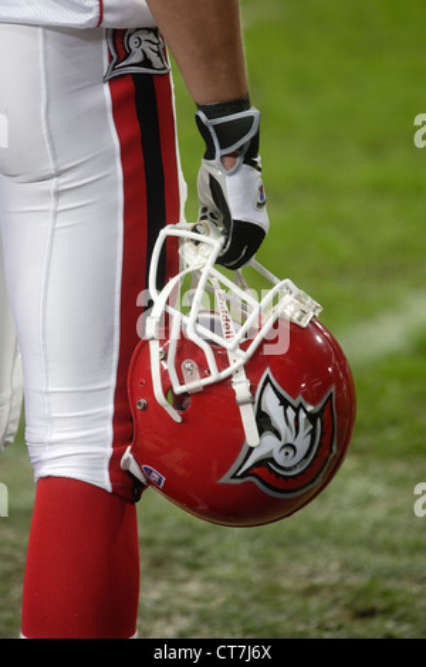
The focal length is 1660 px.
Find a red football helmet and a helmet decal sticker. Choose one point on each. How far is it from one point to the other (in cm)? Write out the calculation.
Red football helmet: at (236, 393), depth ~ 177.1 cm
Helmet decal sticker: at (286, 442), depth ~ 178.1 cm
Offset across the image ~ 7.5 cm
Depth offset = 178.1 - 177.1 = 1.0 cm
Distance = sqrt(offset across the image**2 + depth offset**2) = sqrt(7.5**2 + 1.0**2) = 7.6 cm
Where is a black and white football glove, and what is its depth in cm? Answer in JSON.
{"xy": [233, 183], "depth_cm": 180.2}
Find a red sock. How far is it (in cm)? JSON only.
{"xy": [81, 564], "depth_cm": 178.4}
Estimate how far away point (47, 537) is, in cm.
179.5
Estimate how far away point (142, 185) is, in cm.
179.0
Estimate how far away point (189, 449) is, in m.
1.791
